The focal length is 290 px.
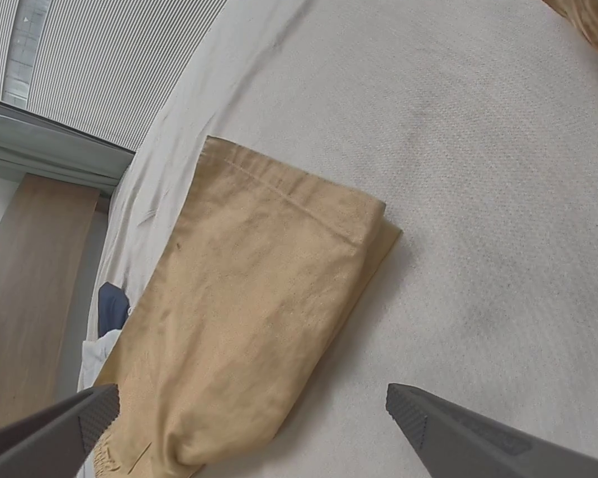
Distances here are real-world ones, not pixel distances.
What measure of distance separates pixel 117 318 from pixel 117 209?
72.7 cm

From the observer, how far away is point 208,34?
2.525 feet

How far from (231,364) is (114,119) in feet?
4.335

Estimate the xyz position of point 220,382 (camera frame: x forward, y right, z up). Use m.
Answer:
(0.163, -0.046, -0.089)

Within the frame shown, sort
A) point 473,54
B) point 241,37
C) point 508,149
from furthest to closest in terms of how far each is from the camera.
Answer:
point 241,37 > point 473,54 > point 508,149

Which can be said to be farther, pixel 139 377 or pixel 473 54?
pixel 139 377

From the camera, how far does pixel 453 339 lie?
10.9 centimetres

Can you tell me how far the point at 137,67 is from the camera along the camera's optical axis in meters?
0.924

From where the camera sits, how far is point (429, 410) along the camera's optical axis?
0.069 m

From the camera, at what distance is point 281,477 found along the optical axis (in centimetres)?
14.4

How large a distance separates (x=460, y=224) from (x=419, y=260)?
24 mm

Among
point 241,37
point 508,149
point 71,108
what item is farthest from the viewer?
point 71,108

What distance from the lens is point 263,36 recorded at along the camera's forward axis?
0.365 m

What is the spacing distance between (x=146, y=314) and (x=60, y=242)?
40.52 inches

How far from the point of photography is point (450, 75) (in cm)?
14.0

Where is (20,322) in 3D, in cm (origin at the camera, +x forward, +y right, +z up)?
(71.1, -96.8, -29.8)

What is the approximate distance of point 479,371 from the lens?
0.097m

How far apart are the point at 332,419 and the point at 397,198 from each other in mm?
118

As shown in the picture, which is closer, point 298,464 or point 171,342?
point 298,464

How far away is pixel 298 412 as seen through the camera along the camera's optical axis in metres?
0.151

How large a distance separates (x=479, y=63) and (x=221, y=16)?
90.0 cm

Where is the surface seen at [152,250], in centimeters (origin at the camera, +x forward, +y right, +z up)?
(45.1, -24.6, -1.9)

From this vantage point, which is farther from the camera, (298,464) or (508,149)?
(298,464)
